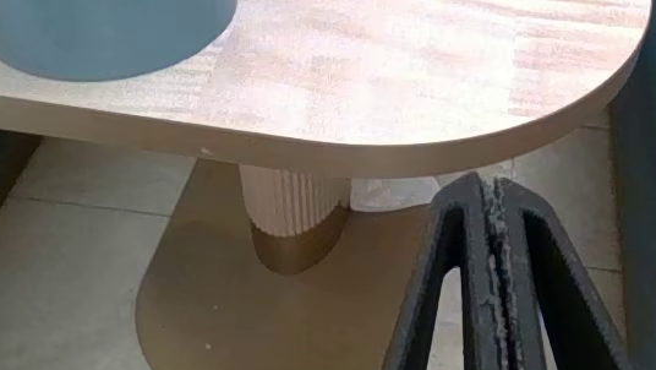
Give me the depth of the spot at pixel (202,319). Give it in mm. Around 1110 mm
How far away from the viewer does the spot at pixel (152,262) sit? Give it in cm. Around 118.2 cm
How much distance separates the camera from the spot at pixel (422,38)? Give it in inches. Around 14.6 in
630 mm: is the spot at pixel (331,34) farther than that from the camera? No
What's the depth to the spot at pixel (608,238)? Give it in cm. Around 121.4 cm
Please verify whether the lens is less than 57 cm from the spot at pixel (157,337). No
